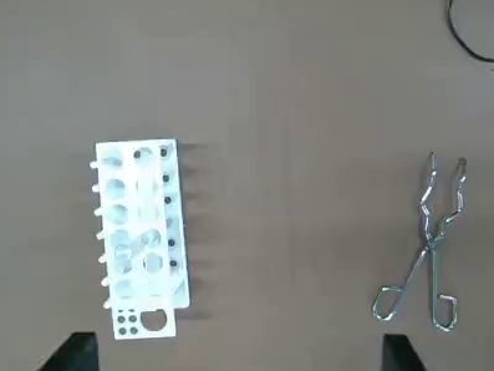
Q: Figure out the length of the white test tube rack at (x=139, y=240).
[A] 0.14 m
[B] 0.22 m
A: [B]
Q: Please tell me the depth of the white test tube rack at (x=139, y=240) as seen from the camera.
[A] 0.16 m
[B] 0.53 m
[C] 0.29 m
[D] 0.09 m
A: [B]
